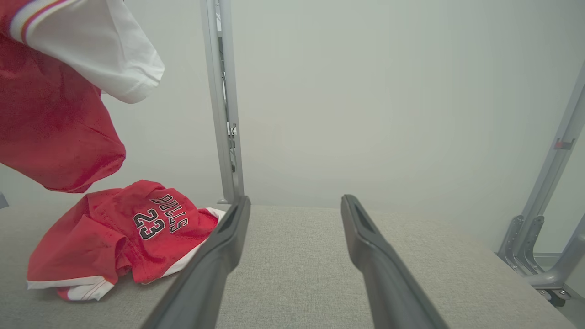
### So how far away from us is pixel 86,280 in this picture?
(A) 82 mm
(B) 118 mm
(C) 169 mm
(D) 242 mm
(D)

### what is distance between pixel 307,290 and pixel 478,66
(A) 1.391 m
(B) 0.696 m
(B)

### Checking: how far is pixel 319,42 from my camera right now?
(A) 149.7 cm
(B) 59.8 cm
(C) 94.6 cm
(B)

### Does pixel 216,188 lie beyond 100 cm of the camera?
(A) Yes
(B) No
(B)

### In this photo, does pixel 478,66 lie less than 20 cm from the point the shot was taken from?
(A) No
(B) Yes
(A)

